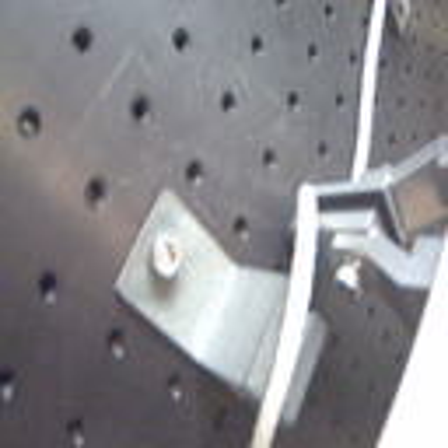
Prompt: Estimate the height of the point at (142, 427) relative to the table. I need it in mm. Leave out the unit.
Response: 0

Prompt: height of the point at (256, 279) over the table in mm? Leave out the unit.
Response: 15

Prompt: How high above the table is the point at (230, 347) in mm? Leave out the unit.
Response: 16

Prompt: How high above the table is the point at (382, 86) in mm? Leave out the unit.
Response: 0

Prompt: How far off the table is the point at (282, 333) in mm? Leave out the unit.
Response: 30

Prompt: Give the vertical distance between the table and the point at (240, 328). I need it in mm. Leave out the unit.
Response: 17

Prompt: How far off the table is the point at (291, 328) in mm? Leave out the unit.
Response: 32

